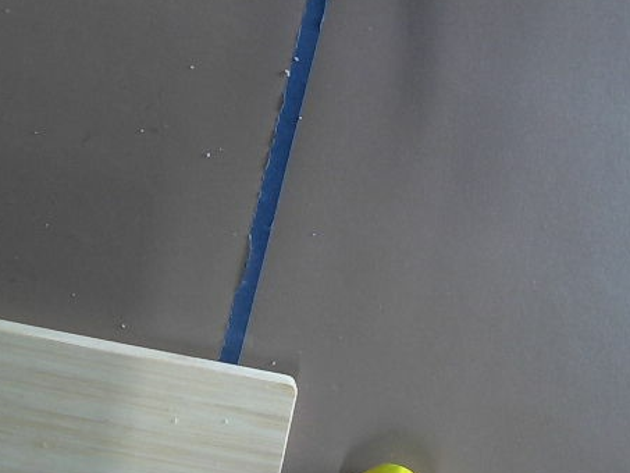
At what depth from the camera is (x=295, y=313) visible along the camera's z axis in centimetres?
32.8

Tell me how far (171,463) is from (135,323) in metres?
0.072

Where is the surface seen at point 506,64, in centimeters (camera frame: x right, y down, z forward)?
(9.7, -8.7, 32.9)

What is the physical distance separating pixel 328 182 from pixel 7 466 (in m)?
0.209

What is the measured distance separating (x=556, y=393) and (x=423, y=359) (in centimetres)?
7.5

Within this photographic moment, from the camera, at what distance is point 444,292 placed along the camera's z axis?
0.335m

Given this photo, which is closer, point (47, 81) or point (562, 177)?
point (47, 81)

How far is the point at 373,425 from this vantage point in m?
0.335

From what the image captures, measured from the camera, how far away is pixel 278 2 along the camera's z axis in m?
0.318

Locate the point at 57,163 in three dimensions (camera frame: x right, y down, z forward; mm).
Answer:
(-126, -36, 314)

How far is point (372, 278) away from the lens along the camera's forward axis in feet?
1.085

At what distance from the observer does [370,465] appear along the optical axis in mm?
336

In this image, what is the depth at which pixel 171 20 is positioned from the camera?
31.4cm

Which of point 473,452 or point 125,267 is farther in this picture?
point 473,452

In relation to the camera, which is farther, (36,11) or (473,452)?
(473,452)

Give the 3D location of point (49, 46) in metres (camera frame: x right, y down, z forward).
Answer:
(-0.129, -0.092, 0.310)

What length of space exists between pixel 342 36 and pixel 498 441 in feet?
0.740

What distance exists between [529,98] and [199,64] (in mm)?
167

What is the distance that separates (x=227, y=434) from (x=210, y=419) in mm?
11

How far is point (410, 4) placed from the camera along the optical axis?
1.061 ft

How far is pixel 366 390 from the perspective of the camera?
1.096 ft
